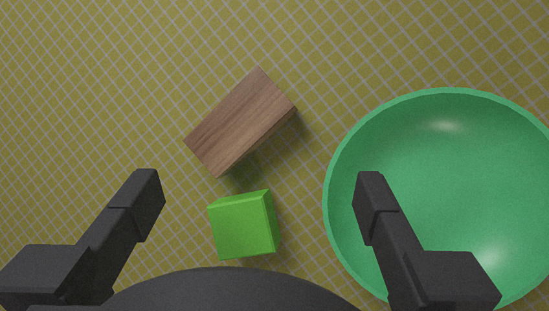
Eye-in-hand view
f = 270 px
The block near (239, 123) is on the left or the right of the end effector?
Options: right | left
=> left
State the lateral offset of the bowl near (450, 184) with respect to the gripper tips.
Options: left 5 inches | right 5 inches
=> right 5 inches
Looking down the gripper's axis, how far ahead of the tips is the block near (239, 123)?
Options: 2 inches | 4 inches
=> 2 inches
to reach the block near (244, 225) do the jaws go right?
Options: No | Yes
=> No
Along the approach direction, how far is the spot at (162, 18) past the fingertips?
Options: 1 inch | 2 inches | 4 inches | 3 inches
=> 4 inches
With respect to the gripper, is the spot at (0, 111) located on the left or on the right?
Options: left | right
=> left
please estimate depth for the bowl
Options: 7 inches | 2 inches | 13 inches | 3 inches
=> 7 inches
What lateral offset separates the spot at (162, 18) from the gripper's fingertips?
Options: left 3 inches | right 3 inches
=> left 3 inches
